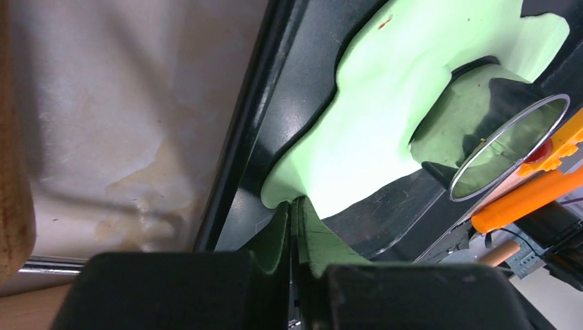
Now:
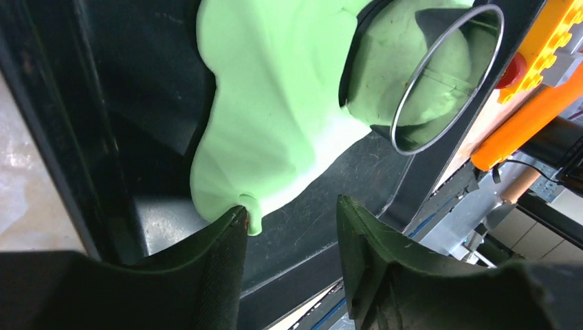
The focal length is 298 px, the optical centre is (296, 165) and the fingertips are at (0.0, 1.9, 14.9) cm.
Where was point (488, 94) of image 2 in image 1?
[519, 165]
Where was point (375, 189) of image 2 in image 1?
[392, 224]
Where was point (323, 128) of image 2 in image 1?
[384, 157]
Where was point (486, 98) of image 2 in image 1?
[516, 168]
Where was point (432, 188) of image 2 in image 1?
[440, 237]
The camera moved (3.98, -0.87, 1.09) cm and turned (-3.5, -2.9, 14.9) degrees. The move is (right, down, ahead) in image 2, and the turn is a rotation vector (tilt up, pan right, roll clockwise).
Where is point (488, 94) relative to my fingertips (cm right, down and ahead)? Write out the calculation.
In image 1: (519, 165)
Lens distortion: small
Without the rotation = (519, 165) rotated by (3.5, 2.9, -14.9) degrees = (535, 84)
Disparity in x = 535 - 488 = 47 px
Pixels from centre = 535 - 296 = 239 px
Depth = (focal length * move right - pixels from centre * move ahead) / disparity = (298 * 3.98 - 239 * 1.09) / 47 = (1186.04 - 260.51) / 47 = 925.53 / 47 = 19.7 cm
Right of the camera = (x - centre x) * depth / focal length = (488 - 296) * 19.7 / 298 = 12.7 cm
Down from the camera = (y - centre y) * depth / focal length = (94 - 165) * 19.7 / 298 = -4.7 cm
From the fingertips = (right, down, depth) - fingertips = (12.7, -4.7, 19.7) - (0.0, 1.9, 14.9) = (12.7, -6.6, 4.8) cm
Between the fingers? no
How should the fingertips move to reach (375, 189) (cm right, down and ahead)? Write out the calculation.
In image 1: (392, 224)
Lens distortion: small
Without the rotation = (392, 224) rotated by (3.5, 2.9, -14.9) degrees = (418, 178)
Disparity in x = 418 - 375 = 43 px
Pixels from centre = 418 - 296 = 122 px
Depth = (focal length * move right - pixels from centre * move ahead) / disparity = (298 * 3.98 - 122 * 1.09) / 43 = (1186.04 - 132.98) / 43 = 1053.06 / 43 = 24.5 cm
Right of the camera = (x - centre x) * depth / focal length = (375 - 296) * 24.5 / 298 = 6.5 cm
Down from the camera = (y - centre y) * depth / focal length = (189 - 165) * 24.5 / 298 = 2.0 cm
From the fingertips = (right, down, depth) - fingertips = (6.5, 2.0, 24.5) - (0.0, 1.9, 14.9) = (6.5, 0.1, 9.6) cm
Between the fingers? no
